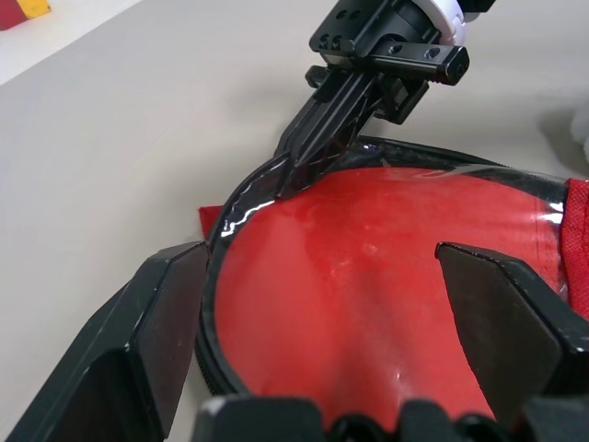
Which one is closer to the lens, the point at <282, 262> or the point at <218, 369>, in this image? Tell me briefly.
the point at <218, 369>
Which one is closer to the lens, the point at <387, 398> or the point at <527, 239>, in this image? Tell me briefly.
the point at <387, 398>
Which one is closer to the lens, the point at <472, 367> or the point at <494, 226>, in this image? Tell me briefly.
the point at <472, 367>
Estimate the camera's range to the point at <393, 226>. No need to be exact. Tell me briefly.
0.18m, roughly.
